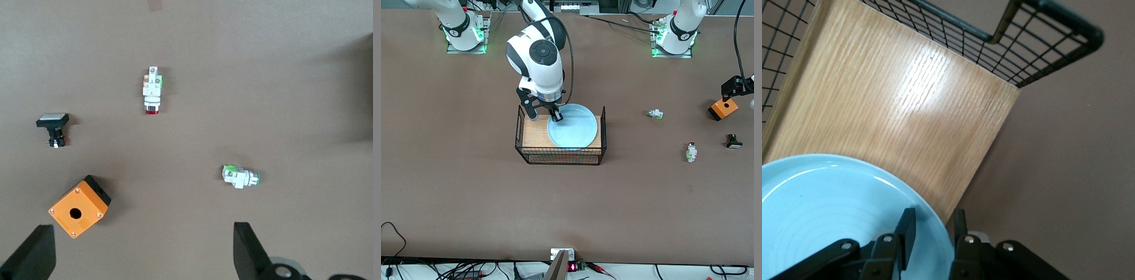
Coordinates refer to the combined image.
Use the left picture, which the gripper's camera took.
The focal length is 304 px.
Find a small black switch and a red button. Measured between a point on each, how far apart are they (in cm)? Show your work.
Small black switch: pixel (53, 129), depth ≈ 55.5 cm
Red button: pixel (151, 89), depth ≈ 52.1 cm
Offset across the image ≈ 19.5 cm
Depth offset = 55.5 - 52.1 = 3.4 cm
Total distance = sqrt(offset across the image^2 + depth offset^2) = sqrt(19.5^2 + 3.4^2) = 19.8 cm
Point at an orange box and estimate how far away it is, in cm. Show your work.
Location: (80, 206)
Edges: (67, 191), (94, 223)
Size in the image = sqrt((94 - 67)^2 + (223 - 191)^2) = 42 px
Actual size ≈ 7.5 cm
Distance = focal length * actual size / size in the image = 304 * 7.5 / 42 = 54.3 cm
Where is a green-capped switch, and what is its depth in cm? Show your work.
Location: (240, 176)
Edges: (221, 172), (258, 183)
Size in the image = sqrt((258 - 221)^2 + (183 - 172)^2) = 39 px
Actual size ≈ 7.0 cm
Distance = focal length * actual size / size in the image = 304 * 7.0 / 39 = 54.6 cm
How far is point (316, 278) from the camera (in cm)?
60.4
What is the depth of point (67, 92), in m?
0.57
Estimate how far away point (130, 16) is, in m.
0.53
